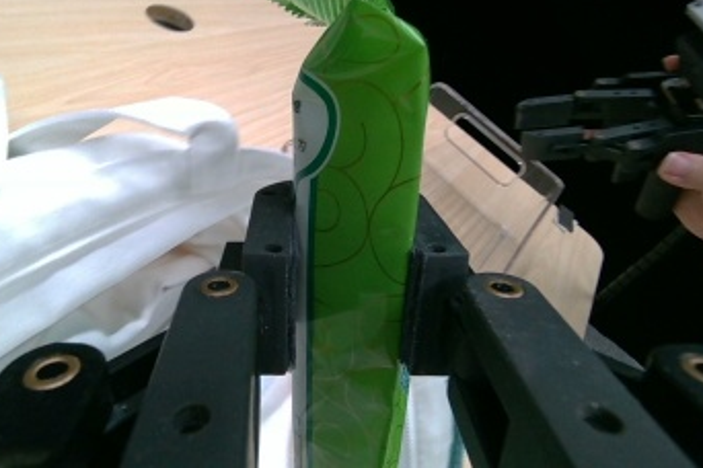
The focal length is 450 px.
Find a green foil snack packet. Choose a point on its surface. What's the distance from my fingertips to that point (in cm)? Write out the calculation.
Where the fingertips would meet: pixel (346, 229), depth: about 11.2 cm
Green foil snack packet: pixel (362, 85), depth: about 7.6 cm
Ahead = object depth - fingertip depth = 7.6 - 11.2 = -3.6 cm
Right of the fingertips: about 0.0 cm
Down from the fingertips: about -2.5 cm
Straight-line distance = sqrt(ahead^2 + right^2 + down^2) = sqrt((-3.6)^2 + 0.0^2 + (-2.5)^2) = 4.4 cm
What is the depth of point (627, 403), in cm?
5.3
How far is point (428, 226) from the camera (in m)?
0.092
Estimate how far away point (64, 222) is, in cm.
18.8
